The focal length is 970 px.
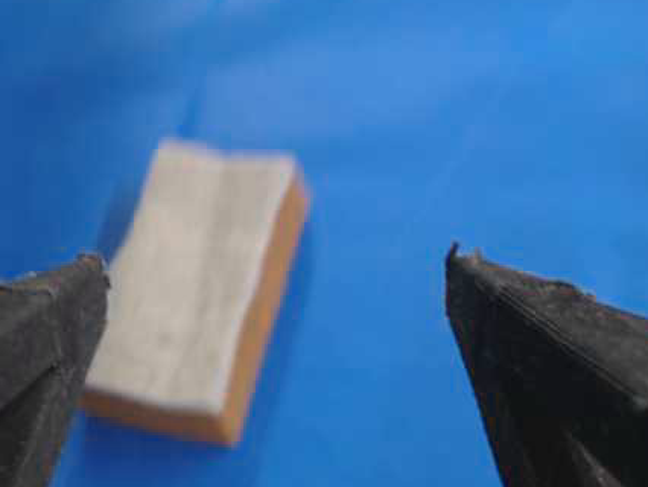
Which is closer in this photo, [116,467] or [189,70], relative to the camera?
[116,467]

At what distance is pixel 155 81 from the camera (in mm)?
402

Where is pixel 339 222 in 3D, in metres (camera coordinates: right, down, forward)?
(0.006, -0.007, 0.354)

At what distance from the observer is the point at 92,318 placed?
0.514ft

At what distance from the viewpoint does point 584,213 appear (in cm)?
34.5

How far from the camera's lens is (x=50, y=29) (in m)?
0.425

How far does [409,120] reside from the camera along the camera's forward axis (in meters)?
0.378

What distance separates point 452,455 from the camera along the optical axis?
0.298 metres

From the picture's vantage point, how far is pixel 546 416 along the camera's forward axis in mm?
138

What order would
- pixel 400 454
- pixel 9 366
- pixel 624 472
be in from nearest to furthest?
1. pixel 624 472
2. pixel 9 366
3. pixel 400 454

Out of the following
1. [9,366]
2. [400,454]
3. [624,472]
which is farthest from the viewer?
[400,454]

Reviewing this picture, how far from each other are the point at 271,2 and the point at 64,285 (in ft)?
1.002

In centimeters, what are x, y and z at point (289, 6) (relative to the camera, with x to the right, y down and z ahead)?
(-1.5, -10.3, 42.2)

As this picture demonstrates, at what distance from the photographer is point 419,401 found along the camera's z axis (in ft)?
1.016

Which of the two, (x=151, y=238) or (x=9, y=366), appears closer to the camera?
(x=9, y=366)

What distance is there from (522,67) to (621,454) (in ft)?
1.006

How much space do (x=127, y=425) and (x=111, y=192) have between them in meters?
0.100

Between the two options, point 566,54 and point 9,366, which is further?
point 566,54

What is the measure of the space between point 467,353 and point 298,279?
188mm

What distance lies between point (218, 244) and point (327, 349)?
5.1cm

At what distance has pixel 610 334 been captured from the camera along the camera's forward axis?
118mm

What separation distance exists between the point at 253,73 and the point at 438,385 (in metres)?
0.160

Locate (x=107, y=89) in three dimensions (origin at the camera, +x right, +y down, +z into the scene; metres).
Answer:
(-0.091, -0.065, 0.401)
